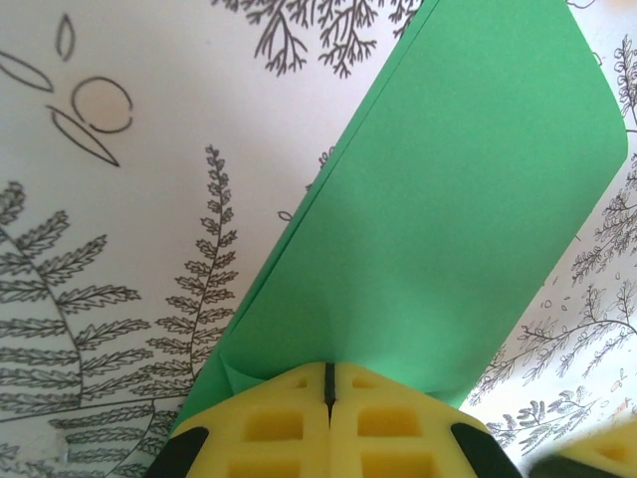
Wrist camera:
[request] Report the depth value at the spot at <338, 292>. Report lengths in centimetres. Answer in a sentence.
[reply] In camera coordinates, the spot at <338, 292> has a depth of 8.6 centimetres.
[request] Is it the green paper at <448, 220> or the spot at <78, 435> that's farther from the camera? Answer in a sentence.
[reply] Of the green paper at <448, 220> and the spot at <78, 435>, the more remote from the camera is the green paper at <448, 220>.
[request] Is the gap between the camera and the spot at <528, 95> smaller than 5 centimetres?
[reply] no
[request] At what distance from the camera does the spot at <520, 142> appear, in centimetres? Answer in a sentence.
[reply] The camera sees the spot at <520, 142> at a depth of 9.8 centimetres.
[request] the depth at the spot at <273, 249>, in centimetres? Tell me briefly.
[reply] The depth of the spot at <273, 249> is 7.4 centimetres.
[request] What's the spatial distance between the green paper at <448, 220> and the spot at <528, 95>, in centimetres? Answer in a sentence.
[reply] From the green paper at <448, 220> to the spot at <528, 95> it is 3.6 centimetres.
